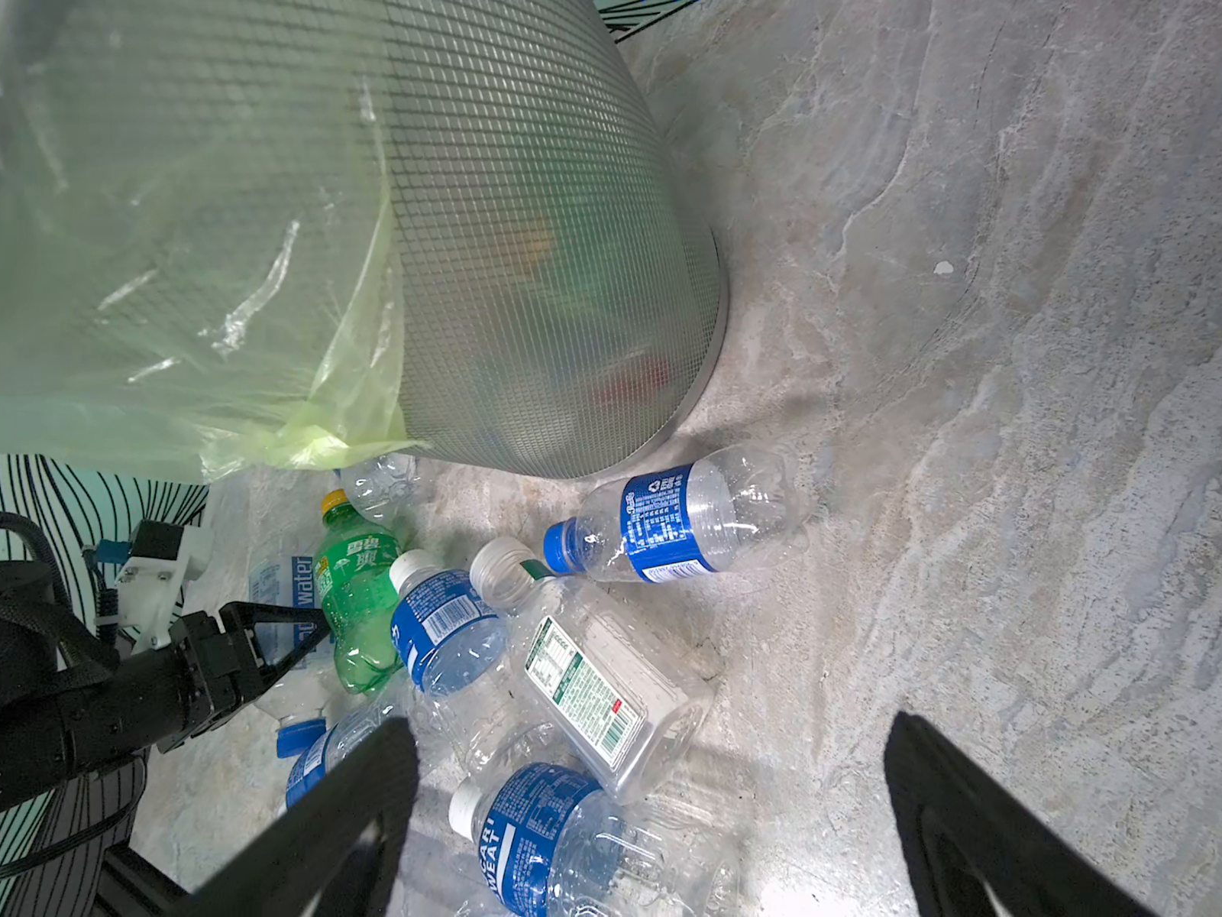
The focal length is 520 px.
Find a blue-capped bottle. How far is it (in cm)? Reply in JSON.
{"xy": [716, 513], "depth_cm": 24.6}
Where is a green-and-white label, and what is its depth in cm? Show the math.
Location: (564, 673)
Edges: (533, 641), (630, 743)
Size in pixels = sqrt((630 - 533)^2 + (743 - 641)^2) = 141 px
Real size ≈ 7.1 cm
Distance from the camera = focal length * real size / size in pixels = 520 * 7.1 / 141 = 26.2 cm
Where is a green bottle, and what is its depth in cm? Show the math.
Location: (360, 545)
Edges: (356, 512), (357, 692)
Size in pixels = sqrt((357 - 356)^2 + (692 - 512)^2) = 180 px
Real size ≈ 12.6 cm
Distance from the camera = focal length * real size / size in pixels = 520 * 12.6 / 180 = 36.4 cm
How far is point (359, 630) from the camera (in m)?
0.358
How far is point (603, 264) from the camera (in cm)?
21.6
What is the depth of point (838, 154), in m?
0.314
